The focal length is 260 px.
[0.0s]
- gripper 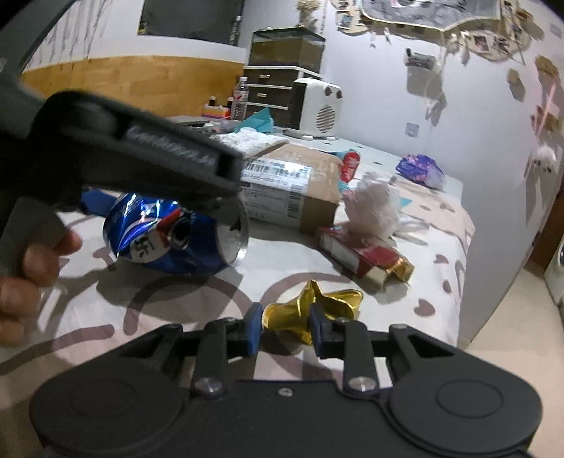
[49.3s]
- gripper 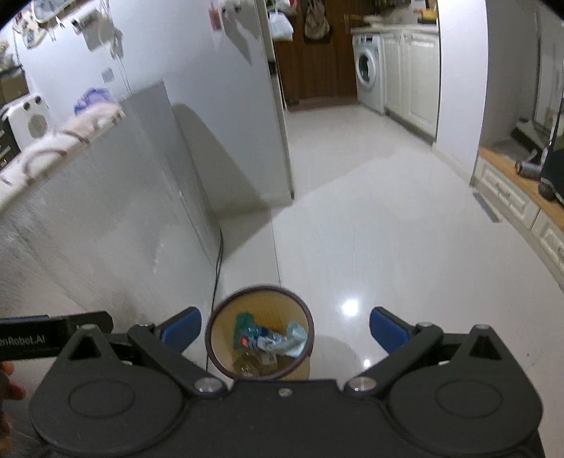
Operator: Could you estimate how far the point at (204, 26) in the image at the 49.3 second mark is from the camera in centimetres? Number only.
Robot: 69.9
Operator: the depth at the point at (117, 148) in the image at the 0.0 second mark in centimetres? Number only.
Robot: 6.5
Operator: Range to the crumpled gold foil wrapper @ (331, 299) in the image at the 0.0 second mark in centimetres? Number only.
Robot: 14.6
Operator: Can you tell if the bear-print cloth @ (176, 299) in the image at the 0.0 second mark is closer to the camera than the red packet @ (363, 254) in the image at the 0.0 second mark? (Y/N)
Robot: Y.
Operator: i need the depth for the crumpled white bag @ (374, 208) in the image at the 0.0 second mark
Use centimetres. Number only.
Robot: 21.9
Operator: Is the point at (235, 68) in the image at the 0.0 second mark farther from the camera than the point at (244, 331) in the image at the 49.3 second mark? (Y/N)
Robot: Y.
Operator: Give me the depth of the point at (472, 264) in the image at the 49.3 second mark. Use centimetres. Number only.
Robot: 87.2
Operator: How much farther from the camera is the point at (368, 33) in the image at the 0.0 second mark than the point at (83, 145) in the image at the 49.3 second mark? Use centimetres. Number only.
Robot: 51.9
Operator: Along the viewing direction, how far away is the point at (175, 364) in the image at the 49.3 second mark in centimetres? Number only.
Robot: 6.3
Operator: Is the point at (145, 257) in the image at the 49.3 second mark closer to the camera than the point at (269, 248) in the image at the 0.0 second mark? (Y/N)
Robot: N.
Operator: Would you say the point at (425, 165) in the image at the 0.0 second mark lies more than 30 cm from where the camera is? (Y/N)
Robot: Y.
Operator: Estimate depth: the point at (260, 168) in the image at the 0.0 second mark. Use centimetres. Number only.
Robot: 26.6
